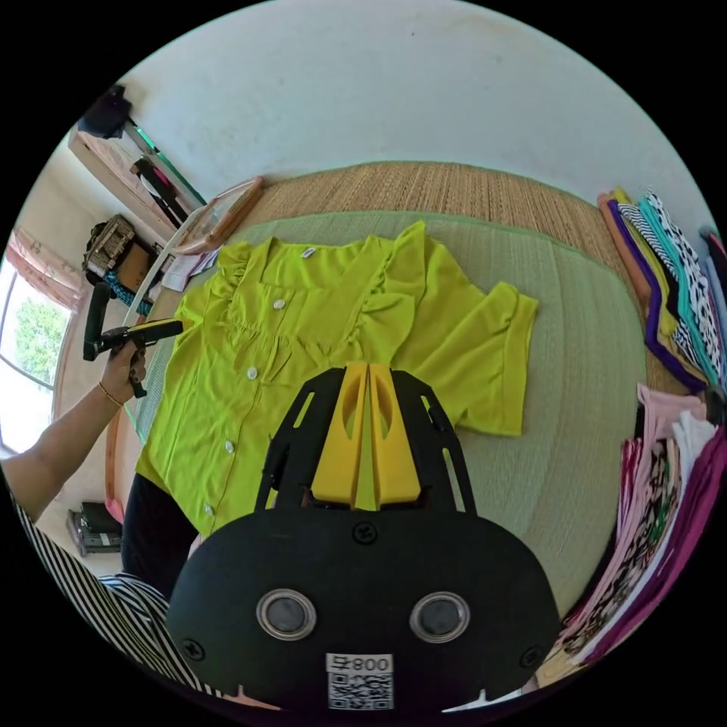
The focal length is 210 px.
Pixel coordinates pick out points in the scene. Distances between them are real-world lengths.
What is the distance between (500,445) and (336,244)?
0.411 m

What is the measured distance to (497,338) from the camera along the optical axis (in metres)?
0.225

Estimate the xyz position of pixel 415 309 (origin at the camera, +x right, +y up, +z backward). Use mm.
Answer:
(71, 79, -265)

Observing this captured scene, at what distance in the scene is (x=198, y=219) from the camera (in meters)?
0.597

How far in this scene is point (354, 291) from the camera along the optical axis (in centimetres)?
30.5

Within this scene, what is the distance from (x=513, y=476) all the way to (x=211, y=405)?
47.3 centimetres

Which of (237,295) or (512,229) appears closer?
(512,229)

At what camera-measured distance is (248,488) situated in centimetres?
26.1

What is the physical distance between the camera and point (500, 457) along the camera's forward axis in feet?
0.645

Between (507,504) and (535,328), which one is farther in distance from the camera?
(535,328)

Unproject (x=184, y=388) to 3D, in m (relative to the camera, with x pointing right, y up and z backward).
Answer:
(-0.394, -0.041, -0.373)

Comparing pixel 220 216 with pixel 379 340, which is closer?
pixel 379 340

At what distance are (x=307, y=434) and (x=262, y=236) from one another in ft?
1.876

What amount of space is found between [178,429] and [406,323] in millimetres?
490

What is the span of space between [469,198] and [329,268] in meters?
0.322

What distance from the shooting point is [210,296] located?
0.397m

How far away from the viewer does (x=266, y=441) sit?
0.907ft

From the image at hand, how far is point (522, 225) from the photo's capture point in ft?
0.869

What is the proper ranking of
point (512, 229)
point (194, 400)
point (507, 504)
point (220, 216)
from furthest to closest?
point (220, 216) > point (194, 400) > point (512, 229) > point (507, 504)

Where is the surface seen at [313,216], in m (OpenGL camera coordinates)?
(-0.110, 0.352, -0.409)

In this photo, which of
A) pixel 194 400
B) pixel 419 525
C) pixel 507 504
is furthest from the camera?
pixel 194 400

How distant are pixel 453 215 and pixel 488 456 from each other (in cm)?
39.3

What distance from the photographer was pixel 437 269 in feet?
0.864
